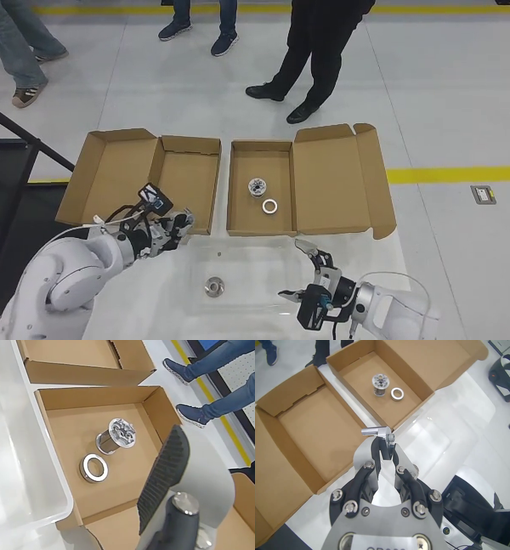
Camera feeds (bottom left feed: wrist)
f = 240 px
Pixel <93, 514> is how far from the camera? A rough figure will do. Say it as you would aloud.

Three hundred ninety-eight millimetres

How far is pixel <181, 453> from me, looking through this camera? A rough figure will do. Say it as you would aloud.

Ninety-seven millimetres

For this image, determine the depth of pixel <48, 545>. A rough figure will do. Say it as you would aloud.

Three hundred twenty-eight millimetres

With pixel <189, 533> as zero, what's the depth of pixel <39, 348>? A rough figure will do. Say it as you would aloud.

Three hundred seventy-one millimetres

